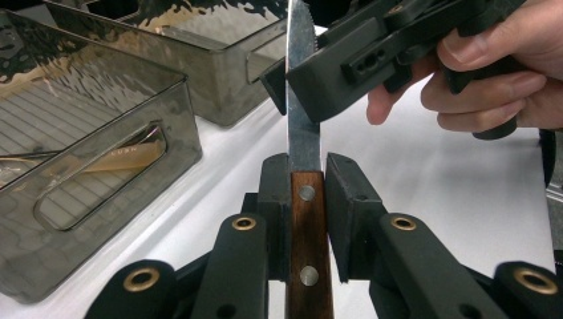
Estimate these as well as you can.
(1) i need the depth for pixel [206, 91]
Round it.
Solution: 0.26 m
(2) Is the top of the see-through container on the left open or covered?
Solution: Open
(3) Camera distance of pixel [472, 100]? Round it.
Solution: 0.17 m
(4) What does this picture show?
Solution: A black gripper is at the wooden handle of a knife, while a hand holds another black gripper-like tool by the blade, with grey see-through bins on a white surface to the left.
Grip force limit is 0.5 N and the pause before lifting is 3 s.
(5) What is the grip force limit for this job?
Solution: 0.5 N
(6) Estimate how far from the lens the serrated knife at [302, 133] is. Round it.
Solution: 0.10 m
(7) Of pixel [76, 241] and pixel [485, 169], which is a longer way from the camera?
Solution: pixel [485, 169]
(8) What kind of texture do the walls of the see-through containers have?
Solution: Wavy, rippled texture
